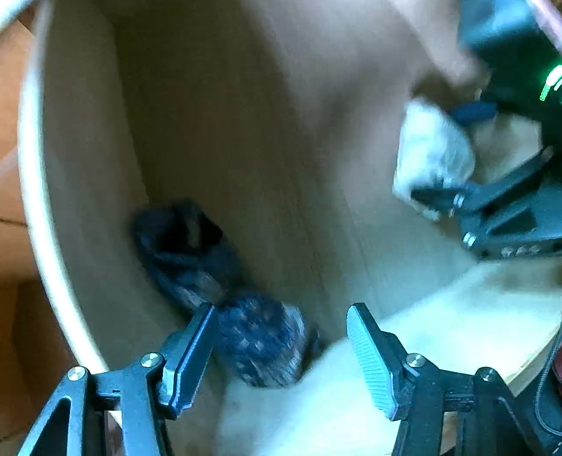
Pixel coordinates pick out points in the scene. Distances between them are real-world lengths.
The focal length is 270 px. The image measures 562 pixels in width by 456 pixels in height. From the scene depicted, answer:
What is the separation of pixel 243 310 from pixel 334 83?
0.234 metres

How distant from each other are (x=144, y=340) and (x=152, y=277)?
2.28 inches

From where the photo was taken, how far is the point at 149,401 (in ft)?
0.179

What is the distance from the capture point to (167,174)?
0.253 m

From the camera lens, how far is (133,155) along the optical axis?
0.247 metres

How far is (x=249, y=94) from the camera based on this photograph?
0.801ft

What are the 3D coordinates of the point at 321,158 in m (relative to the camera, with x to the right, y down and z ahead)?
(0.038, -0.066, 0.246)

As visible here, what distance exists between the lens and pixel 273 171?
247mm

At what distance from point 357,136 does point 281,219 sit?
11.1cm

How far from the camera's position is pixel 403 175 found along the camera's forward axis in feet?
0.698

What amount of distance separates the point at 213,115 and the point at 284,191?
10.6 centimetres

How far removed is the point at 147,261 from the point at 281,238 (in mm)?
121

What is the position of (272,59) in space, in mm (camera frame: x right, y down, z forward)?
(-10, -178, 242)

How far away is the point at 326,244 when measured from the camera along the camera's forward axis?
9.78 inches

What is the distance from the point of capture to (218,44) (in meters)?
0.245

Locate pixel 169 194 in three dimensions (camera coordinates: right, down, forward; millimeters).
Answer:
(-113, -34, 254)

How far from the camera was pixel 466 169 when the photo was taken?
205 mm

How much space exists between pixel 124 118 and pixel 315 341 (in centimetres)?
31.6
